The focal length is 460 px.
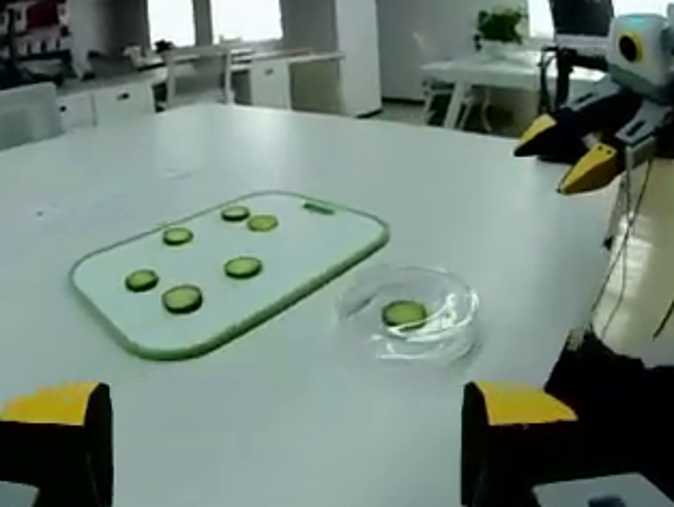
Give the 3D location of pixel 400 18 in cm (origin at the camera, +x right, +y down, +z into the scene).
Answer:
(81.0, -272.4, 482.0)

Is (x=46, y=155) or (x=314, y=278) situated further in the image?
(x=46, y=155)

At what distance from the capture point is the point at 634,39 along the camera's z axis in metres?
0.29

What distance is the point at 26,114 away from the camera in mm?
984

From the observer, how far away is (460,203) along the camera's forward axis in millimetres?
541

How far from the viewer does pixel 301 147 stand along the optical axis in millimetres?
801

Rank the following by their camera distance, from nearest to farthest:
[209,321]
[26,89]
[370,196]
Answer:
1. [209,321]
2. [370,196]
3. [26,89]

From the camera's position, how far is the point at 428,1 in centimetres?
453.6

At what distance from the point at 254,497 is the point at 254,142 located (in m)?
0.73

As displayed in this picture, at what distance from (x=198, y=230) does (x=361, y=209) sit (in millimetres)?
189

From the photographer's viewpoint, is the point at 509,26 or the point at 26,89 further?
the point at 509,26

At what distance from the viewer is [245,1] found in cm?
518.9

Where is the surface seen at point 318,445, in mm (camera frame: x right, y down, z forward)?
(-8, 108, 238)

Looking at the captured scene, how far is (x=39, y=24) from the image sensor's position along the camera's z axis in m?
4.39

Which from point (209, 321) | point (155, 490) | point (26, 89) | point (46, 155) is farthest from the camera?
point (26, 89)

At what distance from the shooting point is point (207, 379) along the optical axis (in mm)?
283

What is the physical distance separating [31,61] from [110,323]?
19.973ft

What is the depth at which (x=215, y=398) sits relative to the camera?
10.57 inches

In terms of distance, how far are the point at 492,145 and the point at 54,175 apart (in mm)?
802

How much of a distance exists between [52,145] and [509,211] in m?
1.01

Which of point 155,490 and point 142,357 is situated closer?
point 155,490

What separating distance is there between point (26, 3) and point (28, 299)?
6168mm

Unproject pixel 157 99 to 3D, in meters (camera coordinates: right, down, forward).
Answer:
(-1.165, -0.976, 2.669)
